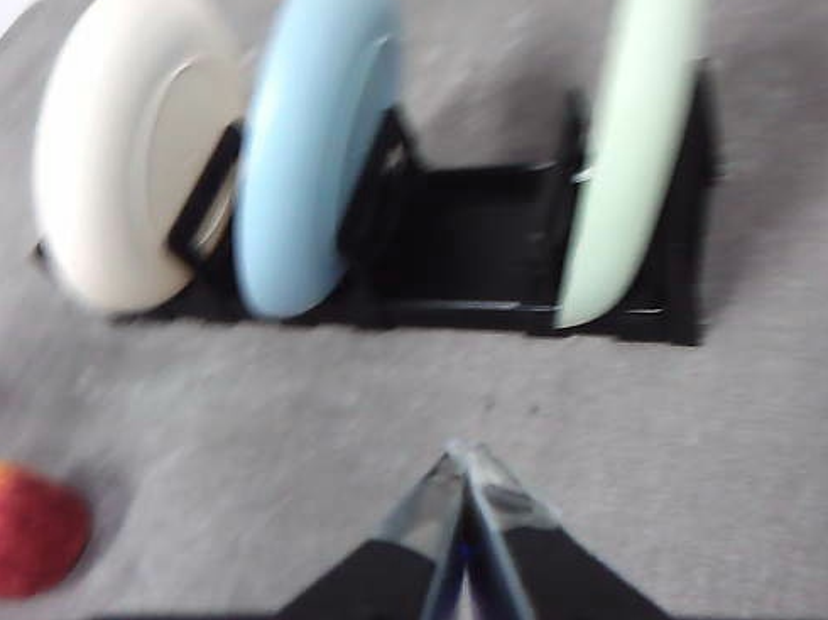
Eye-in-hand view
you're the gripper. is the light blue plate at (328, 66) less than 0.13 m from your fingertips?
No

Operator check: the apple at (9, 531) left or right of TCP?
Left

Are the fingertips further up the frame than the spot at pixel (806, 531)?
Yes

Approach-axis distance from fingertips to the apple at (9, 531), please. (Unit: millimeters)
211 mm

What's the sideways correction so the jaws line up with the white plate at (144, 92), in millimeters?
164 mm left

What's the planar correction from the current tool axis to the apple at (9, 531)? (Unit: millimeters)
234 mm left and 169 mm down

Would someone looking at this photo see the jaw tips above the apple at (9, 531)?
Yes

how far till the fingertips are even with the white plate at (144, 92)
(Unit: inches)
11 in

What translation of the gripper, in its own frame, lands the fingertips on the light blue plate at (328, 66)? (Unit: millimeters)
58 mm left, 57 mm up and 224 mm forward

